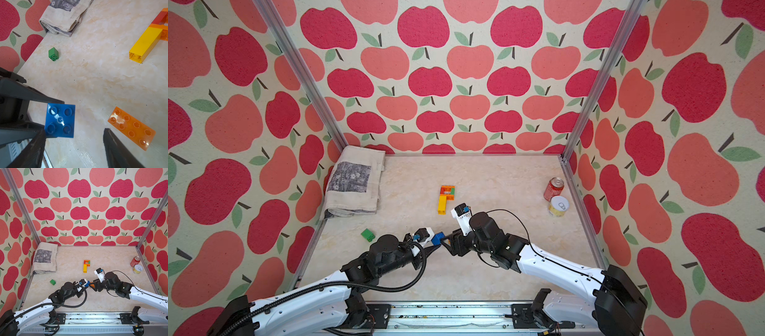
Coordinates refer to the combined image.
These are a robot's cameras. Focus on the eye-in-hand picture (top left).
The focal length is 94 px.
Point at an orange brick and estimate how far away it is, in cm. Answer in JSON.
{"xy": [131, 128], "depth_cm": 15.7}
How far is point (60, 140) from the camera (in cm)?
26.9
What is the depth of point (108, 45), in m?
0.315
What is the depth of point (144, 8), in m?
0.302
